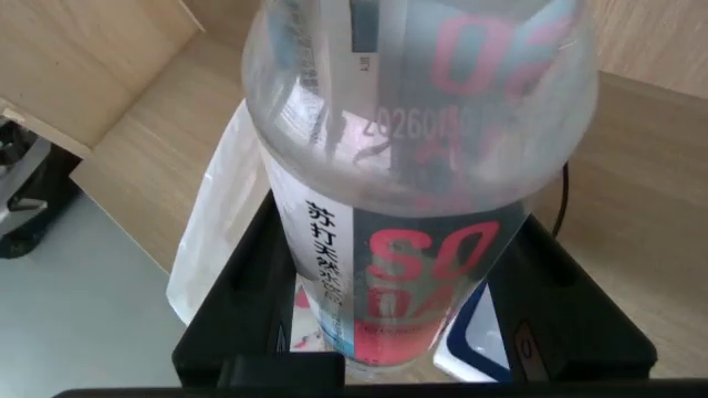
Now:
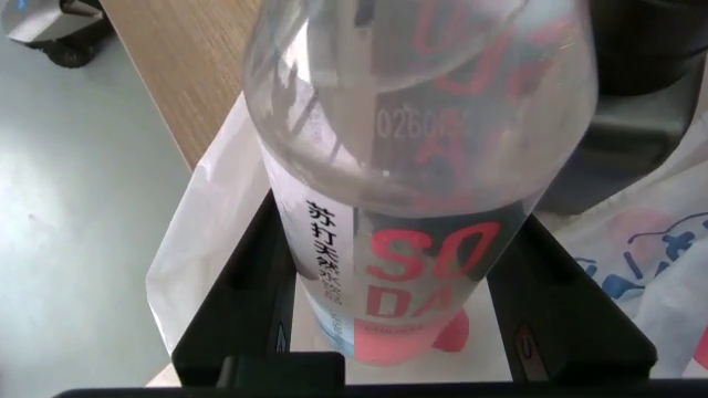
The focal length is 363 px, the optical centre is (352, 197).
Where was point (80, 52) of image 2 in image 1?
[26, 241]
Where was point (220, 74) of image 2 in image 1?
[175, 216]
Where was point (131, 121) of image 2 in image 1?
[83, 288]
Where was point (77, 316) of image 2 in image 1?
out of view
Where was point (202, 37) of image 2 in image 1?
[161, 199]
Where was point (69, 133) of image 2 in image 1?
[18, 319]
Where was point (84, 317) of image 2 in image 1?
out of view
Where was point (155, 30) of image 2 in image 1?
[131, 203]
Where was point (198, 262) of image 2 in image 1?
[186, 280]
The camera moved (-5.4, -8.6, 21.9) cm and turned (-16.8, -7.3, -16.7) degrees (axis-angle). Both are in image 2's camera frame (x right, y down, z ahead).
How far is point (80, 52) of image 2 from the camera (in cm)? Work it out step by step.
Same point in image 1: (26, 241)
Lens distortion: small
Without the rotation = (26, 241) rotated by (16.8, 7.3, 16.7) degrees = (105, 51)
Shift in x = 105 - 80 = 25 px
Pixels from centre = 105 - 352 = -247 px
Depth = (focal length × move right - pixels from centre × move ahead) / shift = (363 × (-5.4) - (-247) × 21.9) / 25 = (-1960.2 - (-5409.3)) / 25 = 3449.1 / 25 = 138.0 cm
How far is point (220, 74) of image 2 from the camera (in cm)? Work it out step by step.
Same point in image 1: (175, 216)
Lens distortion: small
Without the rotation = (175, 216) rotated by (16.8, 7.3, 16.7) degrees = (239, 65)
Shift in x = 239 - 220 = 19 px
Pixels from centre = 239 - 352 = -113 px
Depth = (focal length × move right - pixels from centre × move ahead) / shift = (363 × (-5.4) - (-113) × 21.9) / 19 = (-1960.2 - (-2474.7)) / 19 = 514.5 / 19 = 27.1 cm
